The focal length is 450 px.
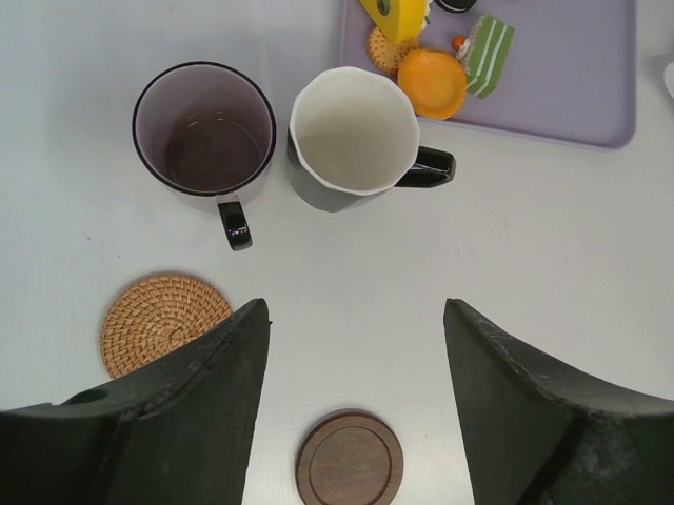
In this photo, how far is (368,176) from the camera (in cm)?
34.4

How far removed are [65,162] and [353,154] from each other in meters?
0.22

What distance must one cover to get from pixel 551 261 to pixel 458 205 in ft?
0.35

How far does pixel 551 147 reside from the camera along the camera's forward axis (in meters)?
0.43

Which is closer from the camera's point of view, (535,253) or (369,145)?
(369,145)

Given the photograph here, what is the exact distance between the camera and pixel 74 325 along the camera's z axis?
34.9 cm

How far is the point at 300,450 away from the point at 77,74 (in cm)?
34.9

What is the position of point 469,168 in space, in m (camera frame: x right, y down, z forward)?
(0.124, -0.078, 0.416)

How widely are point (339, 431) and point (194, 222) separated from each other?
20.8 centimetres

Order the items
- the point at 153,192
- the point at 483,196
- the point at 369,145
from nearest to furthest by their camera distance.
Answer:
the point at 369,145 → the point at 153,192 → the point at 483,196

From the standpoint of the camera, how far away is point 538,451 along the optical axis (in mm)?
69

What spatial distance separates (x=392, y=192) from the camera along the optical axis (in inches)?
15.84

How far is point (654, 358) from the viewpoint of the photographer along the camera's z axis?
432mm

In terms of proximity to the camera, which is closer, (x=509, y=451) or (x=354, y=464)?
(x=509, y=451)

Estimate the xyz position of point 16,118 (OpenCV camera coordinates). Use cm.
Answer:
(-24.4, -10.2, 35.6)

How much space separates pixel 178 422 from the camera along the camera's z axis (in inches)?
3.00

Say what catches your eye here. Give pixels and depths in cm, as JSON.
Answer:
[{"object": "wooden coaster", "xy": [349, 460], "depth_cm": 37.0}, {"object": "wicker coaster", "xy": [163, 321], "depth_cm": 35.6}, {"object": "mauve mug", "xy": [204, 128], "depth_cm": 36.7}]

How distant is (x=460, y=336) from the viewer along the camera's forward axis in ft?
0.40
